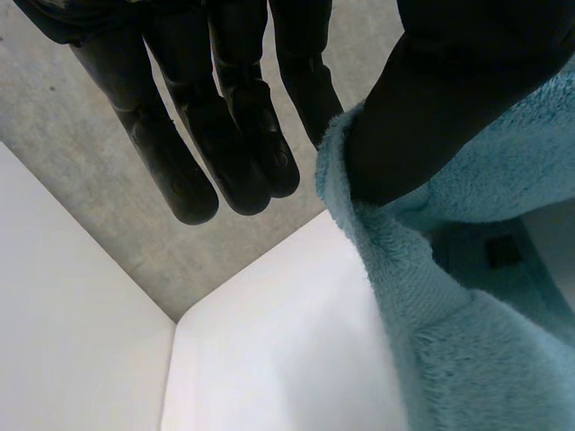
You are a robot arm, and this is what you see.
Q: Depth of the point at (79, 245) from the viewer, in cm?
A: approx. 60.1 cm
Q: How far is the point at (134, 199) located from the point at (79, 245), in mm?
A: approx. 123 mm
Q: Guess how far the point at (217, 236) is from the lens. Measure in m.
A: approx. 0.717 m
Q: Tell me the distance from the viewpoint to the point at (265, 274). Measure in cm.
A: approx. 66.2 cm
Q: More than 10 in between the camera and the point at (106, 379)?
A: yes
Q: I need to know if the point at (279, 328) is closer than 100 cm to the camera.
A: yes
